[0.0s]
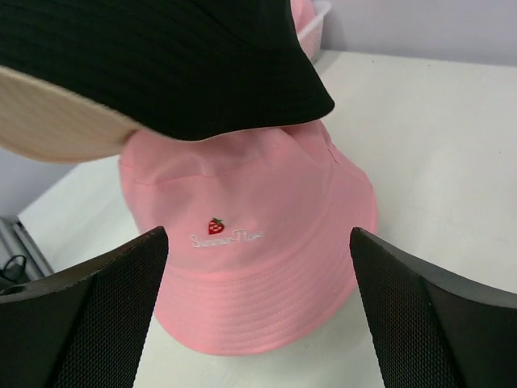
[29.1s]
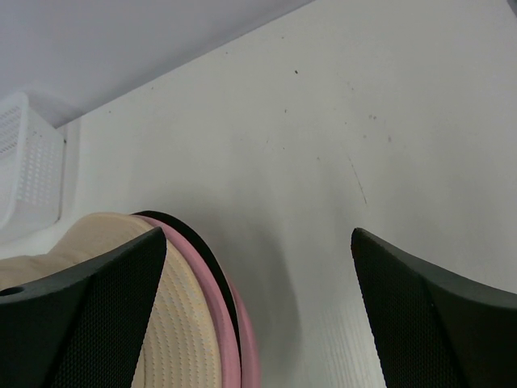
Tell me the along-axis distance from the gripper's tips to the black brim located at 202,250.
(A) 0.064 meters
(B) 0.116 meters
(A) 0.064 meters
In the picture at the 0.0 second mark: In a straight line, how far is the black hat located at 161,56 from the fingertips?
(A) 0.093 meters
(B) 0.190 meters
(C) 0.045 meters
(A) 0.093 meters
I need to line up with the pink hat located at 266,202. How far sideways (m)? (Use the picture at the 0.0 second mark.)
right by 0.005 meters
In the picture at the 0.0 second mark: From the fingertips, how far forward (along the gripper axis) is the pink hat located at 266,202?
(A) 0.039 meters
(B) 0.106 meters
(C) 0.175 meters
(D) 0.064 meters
(D) 0.064 meters
